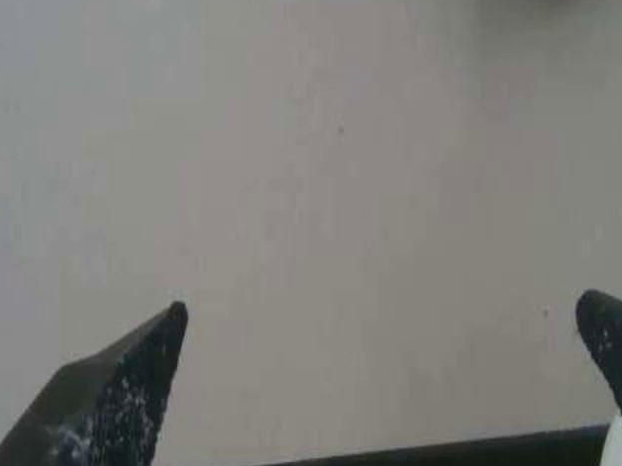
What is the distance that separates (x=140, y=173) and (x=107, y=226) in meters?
0.053

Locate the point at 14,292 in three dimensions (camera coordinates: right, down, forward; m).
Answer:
(-0.286, 0.044, 0.482)

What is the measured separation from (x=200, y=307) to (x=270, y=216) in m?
0.103

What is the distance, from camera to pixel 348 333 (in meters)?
0.481

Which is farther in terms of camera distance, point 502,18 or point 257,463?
point 257,463

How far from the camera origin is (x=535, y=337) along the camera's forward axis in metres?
0.471

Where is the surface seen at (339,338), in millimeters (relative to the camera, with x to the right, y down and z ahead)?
(29, 81, 483)

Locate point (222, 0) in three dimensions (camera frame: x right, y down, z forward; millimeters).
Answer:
(-68, -135, 389)

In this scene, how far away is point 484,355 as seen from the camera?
481mm

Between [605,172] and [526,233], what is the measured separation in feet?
0.257

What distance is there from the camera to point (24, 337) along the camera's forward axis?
49.9 centimetres

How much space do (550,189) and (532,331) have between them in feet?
0.373

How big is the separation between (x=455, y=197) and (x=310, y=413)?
229mm

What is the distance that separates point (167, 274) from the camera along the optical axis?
468mm

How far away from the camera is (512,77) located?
0.397 metres

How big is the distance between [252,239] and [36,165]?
0.193m

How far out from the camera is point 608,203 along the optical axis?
425 millimetres

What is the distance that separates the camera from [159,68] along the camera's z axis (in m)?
0.408

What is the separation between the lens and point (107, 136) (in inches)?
16.85
